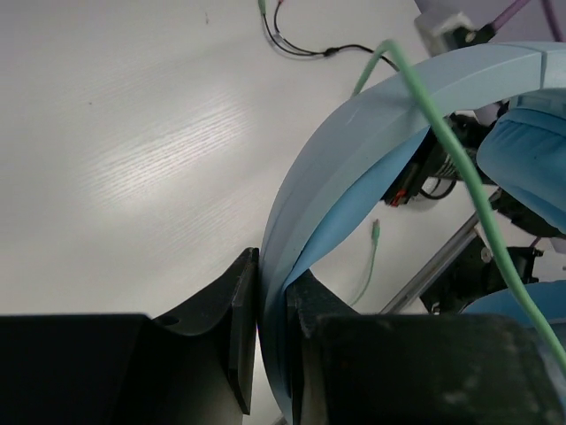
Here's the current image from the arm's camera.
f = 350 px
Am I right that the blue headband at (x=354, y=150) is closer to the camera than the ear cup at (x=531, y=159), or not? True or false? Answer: True
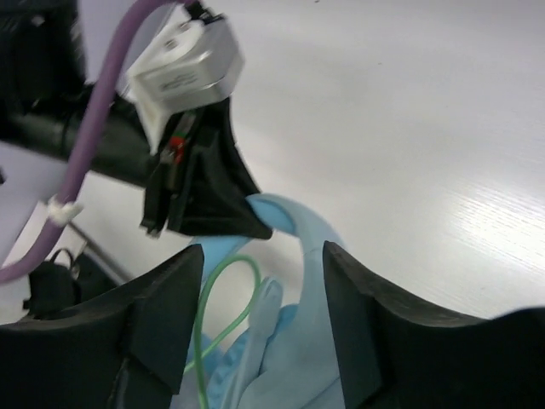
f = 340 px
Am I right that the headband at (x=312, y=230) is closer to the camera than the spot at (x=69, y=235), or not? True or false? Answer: True
